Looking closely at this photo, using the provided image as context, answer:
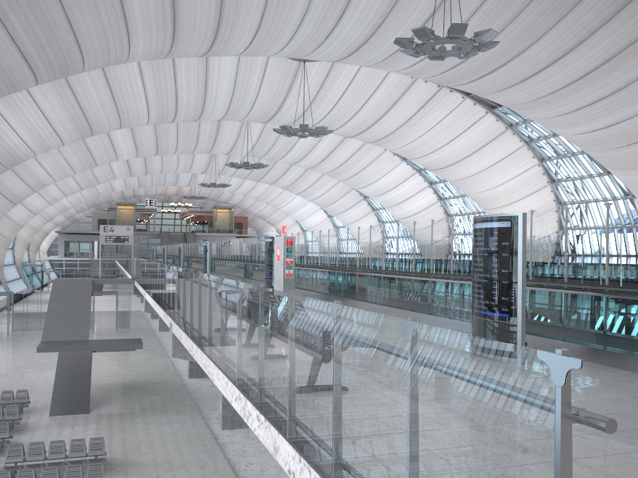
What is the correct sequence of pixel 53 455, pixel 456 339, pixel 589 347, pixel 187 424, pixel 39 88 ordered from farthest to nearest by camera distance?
pixel 39 88 > pixel 187 424 > pixel 53 455 > pixel 589 347 > pixel 456 339

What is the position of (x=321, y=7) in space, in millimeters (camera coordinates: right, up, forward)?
(102, 10369, 29015)

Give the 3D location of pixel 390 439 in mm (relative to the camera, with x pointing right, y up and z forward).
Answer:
(329, -916, 2922)

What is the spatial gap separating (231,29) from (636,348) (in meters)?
25.9

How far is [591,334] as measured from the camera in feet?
27.1

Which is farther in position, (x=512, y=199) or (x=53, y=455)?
(x=512, y=199)

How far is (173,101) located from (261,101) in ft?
20.6

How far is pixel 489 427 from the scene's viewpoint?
217cm

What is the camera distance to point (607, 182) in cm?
4762

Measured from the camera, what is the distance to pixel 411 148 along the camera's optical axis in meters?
53.9

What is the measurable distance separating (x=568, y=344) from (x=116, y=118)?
42.1 metres

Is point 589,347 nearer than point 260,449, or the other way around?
point 589,347

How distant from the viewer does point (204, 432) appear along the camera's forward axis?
22504 millimetres

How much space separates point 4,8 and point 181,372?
19.2 meters

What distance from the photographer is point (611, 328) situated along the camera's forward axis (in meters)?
7.93

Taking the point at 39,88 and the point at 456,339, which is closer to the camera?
the point at 456,339

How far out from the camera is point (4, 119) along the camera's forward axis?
4034 centimetres

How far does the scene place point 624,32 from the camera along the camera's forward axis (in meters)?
31.0

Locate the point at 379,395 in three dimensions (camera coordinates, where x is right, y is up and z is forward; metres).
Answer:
(0.29, -0.75, 3.05)

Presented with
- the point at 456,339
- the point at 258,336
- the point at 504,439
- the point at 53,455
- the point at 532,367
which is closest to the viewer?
the point at 532,367

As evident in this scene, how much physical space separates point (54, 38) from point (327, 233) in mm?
13862

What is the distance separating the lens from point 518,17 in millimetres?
30396

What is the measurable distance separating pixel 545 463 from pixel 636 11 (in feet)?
110
